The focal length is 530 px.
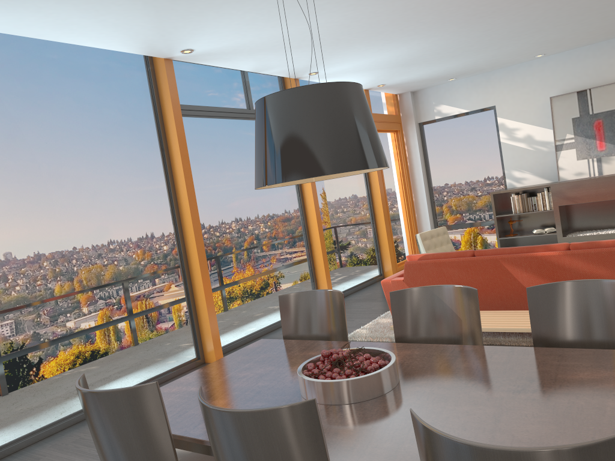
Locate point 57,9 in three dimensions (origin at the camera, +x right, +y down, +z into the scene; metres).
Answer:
(-1.79, -1.55, 3.81)

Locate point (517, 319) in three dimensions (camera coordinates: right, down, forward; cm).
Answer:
(162, 72, 412)

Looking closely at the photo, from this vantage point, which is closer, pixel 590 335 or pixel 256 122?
pixel 256 122

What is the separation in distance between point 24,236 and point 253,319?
111 inches

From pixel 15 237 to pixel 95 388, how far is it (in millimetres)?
1454

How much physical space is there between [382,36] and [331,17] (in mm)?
1103

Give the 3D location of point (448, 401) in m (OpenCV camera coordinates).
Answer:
(0.52, 0.65, 1.95)

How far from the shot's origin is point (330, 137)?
1.96 m

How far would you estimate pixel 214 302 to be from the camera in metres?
5.83

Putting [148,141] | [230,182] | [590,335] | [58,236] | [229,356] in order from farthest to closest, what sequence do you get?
1. [230,182]
2. [148,141]
3. [58,236]
4. [229,356]
5. [590,335]

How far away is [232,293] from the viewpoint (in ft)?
19.9

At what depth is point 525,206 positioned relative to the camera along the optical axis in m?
8.37

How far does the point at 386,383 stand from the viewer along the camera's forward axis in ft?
6.99

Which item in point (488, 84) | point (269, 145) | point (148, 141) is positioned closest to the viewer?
point (269, 145)

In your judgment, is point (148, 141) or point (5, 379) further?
point (148, 141)

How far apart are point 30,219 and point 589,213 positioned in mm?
7249

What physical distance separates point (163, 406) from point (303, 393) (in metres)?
0.58

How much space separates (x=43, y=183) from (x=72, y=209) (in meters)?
0.32

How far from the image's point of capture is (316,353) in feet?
9.24

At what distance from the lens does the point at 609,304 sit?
2338 mm

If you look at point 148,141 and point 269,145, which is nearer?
point 269,145

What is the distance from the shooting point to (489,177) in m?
9.26

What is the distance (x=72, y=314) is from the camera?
4.50m
